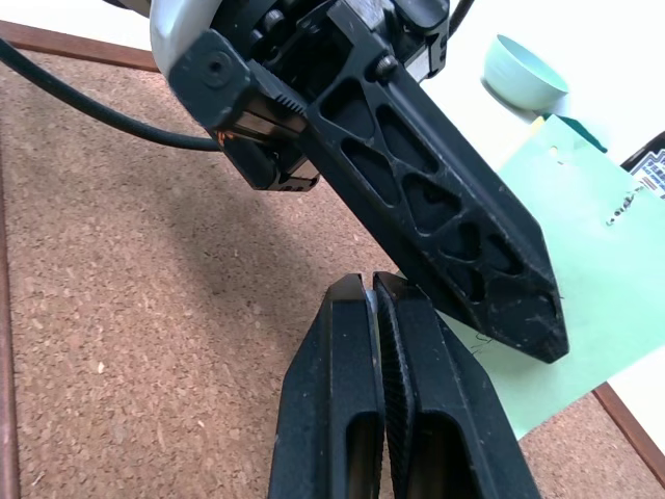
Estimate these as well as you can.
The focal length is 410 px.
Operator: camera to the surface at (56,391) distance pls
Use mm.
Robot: Approximately 114 mm.
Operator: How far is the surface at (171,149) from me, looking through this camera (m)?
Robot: That's 0.196 m.
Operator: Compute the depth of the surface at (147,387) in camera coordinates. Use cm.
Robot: Estimated at 12.6 cm.
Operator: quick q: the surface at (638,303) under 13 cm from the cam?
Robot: yep
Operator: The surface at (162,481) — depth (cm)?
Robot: The depth is 11.3 cm.
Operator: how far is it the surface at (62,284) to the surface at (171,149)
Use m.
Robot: Roughly 0.088 m.
